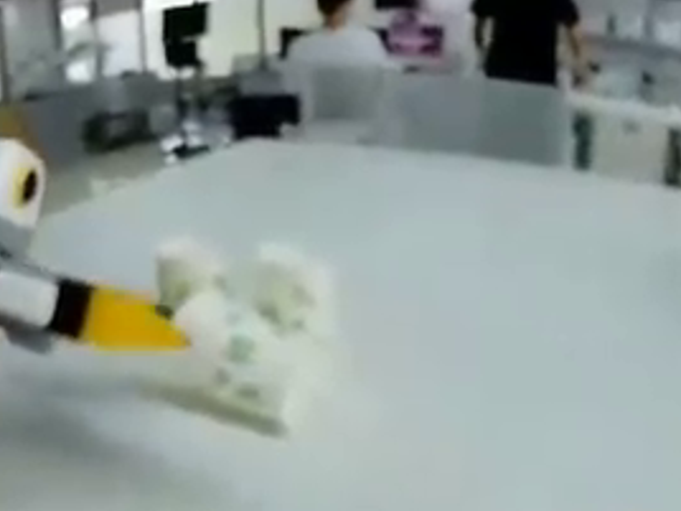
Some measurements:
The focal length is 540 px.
Query: The spot at (120, 67) is how far from the camera?
Result: approximately 517.9cm
Query: From where the camera sits, does the spot at (649, 92) lie nearer than the spot at (509, 288)? Yes or no?
Result: no
Query: Could you check which is nearer to the camera, the spot at (196, 461) or the spot at (113, 252)?
Result: the spot at (196, 461)
Query: Not the pixel distance, the real one: how far is the spot at (567, 47) from the spot at (293, 461)?
Result: approximately 242.2cm
Query: What is the distance between the camera and the spot at (567, 47)?
Result: approximately 218.0cm
Query: What is the direct line distance between the spot at (120, 67) and the spot at (649, 92)?
Result: approximately 516.9cm
Query: How far is the spot at (293, 461) from where the picture was taken?
Result: approximately 28.9cm
Query: Estimate the real-world distance between the spot at (196, 461) and the spot at (509, 288).
Result: approximately 34.0cm
